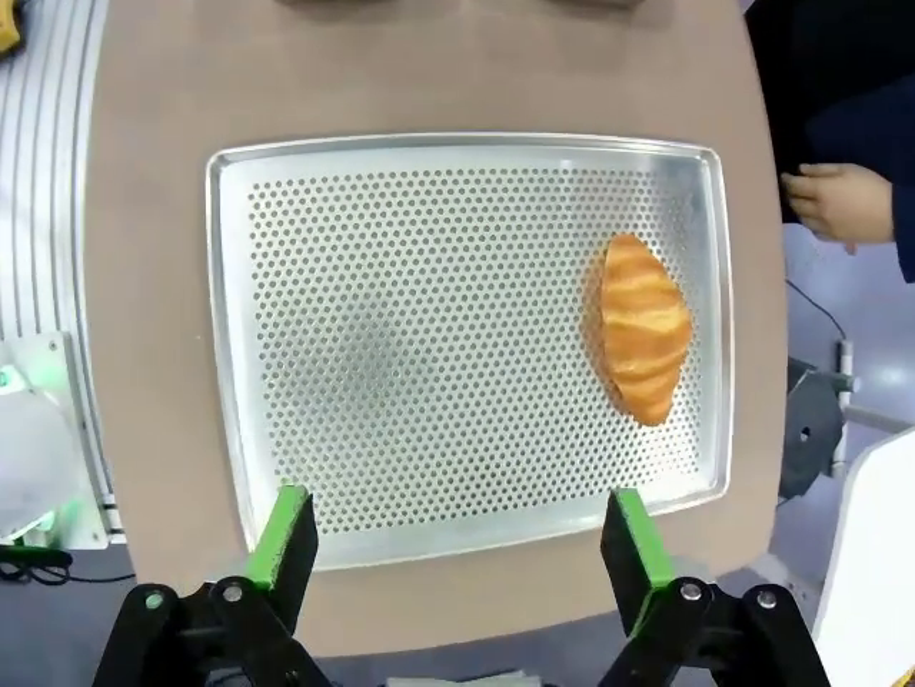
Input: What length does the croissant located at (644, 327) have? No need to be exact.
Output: About 137mm
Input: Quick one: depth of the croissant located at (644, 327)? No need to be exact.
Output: About 346mm
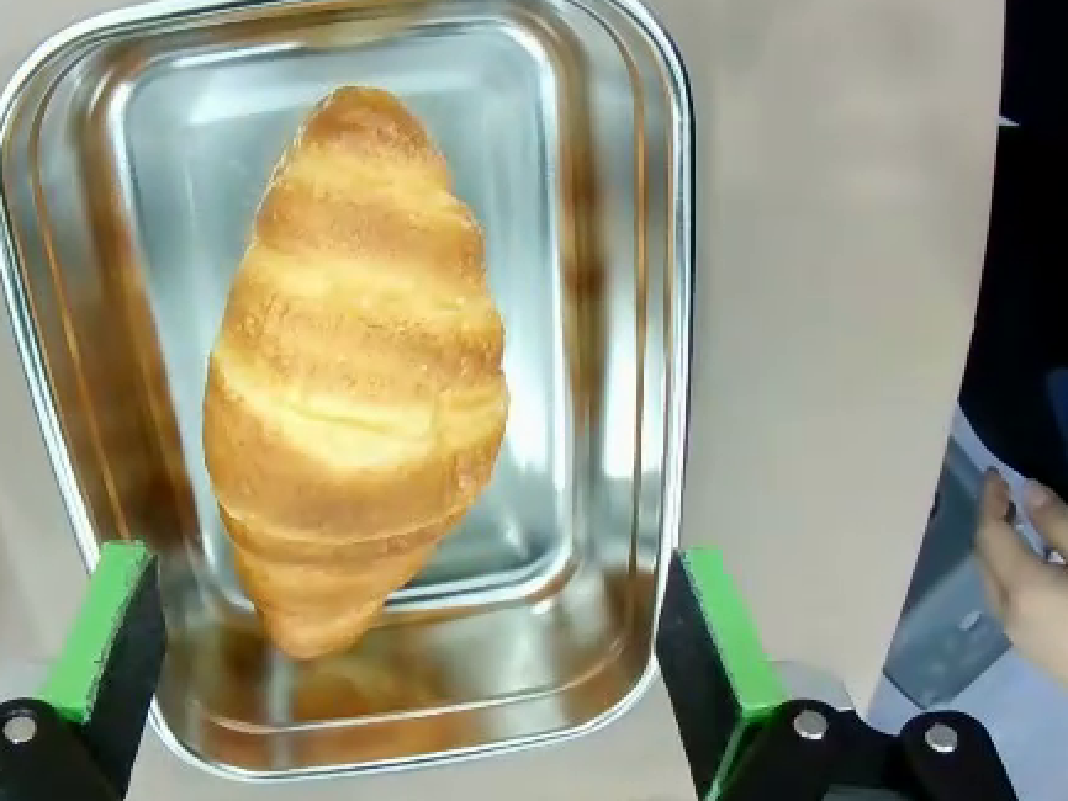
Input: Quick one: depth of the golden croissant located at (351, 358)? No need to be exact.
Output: About 176mm
